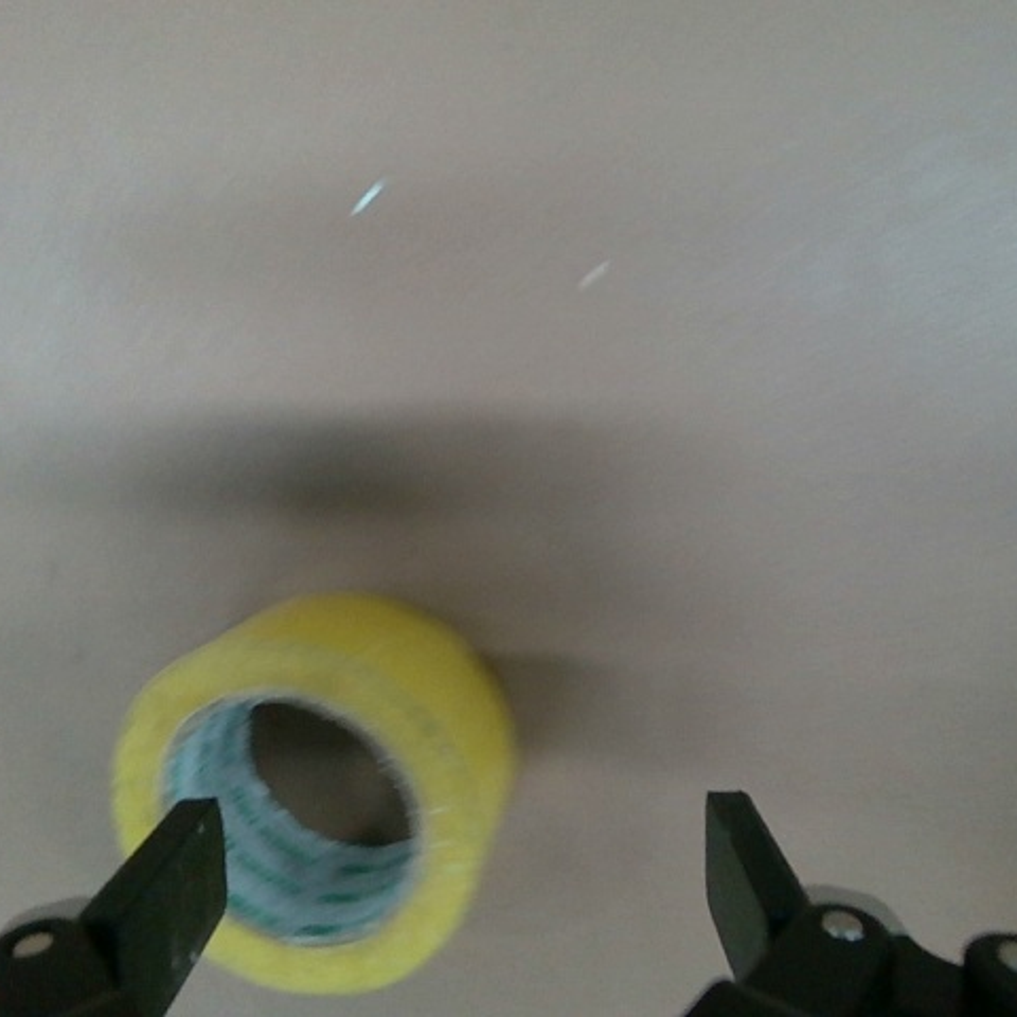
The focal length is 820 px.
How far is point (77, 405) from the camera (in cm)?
25.3
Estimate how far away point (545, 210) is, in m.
0.21
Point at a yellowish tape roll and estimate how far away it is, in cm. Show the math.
Pixel: (329, 916)
Endpoints: (212, 643), (447, 938)
Size in pixels = √((447 − 212)² + (938 − 643)²) = 377 px
Real size ≈ 9.6 cm
Distance = focal length × real size ÷ size in pixels = 820 × 9.6 ÷ 377 = 20.9 cm
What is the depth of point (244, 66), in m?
0.22
